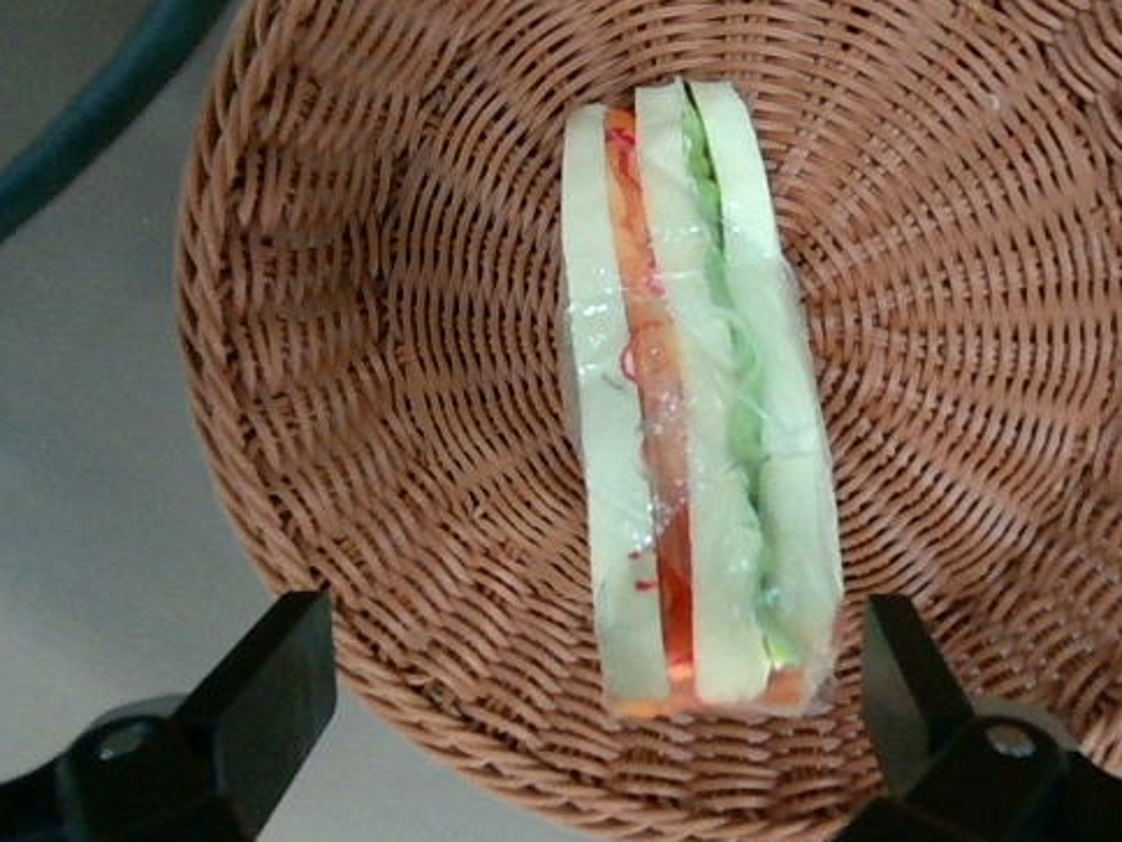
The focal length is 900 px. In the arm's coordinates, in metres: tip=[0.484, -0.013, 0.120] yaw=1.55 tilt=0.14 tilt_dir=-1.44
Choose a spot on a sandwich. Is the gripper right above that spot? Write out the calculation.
Sandwich: pixel (691, 402)
Going straight down, the gripper lands at: (607, 600)
Gap right in the picture ≈ 0.013 m
Gap up in the picture ≈ 0.032 m
Picture right, in the arm's axes = (cos(yaw), sin(yaw)) = (cos(1.55), sin(1.55)) = (0.021, 1.000)
Picture up, in the arm's axes = (-sin(yaw), cos(yaw)) = (-1.000, 0.021)
Move = gap right · picture right + gap up · picture up = 0.013 · (0.021, 1.000) + 0.032 · (-1.000, 0.021) = (-0.032, 0.014) m
New position = tip + move = (0.484, -0.013) + (-0.032, 0.014) = (0.452, 0.001) m
Distance to move = √((-0.032)² + 0.014²) = 0.035 m
Lined up (within 0.02 m)? 0.035 ≥ 0.02, so no
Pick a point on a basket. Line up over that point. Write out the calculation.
Basket: pixel (1083, 214)
Going straight down, the gripper lands at: (607, 600)
Gap right in the picture ≈ 0.111 m
Gap up in the picture ≈ 0.063 m
Picture right, in the arm's axes = (cos(yaw), sin(yaw)) = (cos(1.55), sin(1.55)) = (0.021, 1.000)
Picture up, in the arm's axes = (-sin(yaw), cos(yaw)) = (-1.000, 0.021)
Move = gap right · picture right + gap up · picture up = 0.111 · (0.021, 1.000) + 0.063 · (-1.000, 0.021) = (-0.061, 0.112) m
New position = tip + move = (0.484, -0.013) + (-0.061, 0.112) = (0.423, 0.099) m
Distance to move = √((-0.061)² + 0.112²) = 0.128 m
Already lined up (within 0.02 m)? 0.128 ≥ 0.02, so no
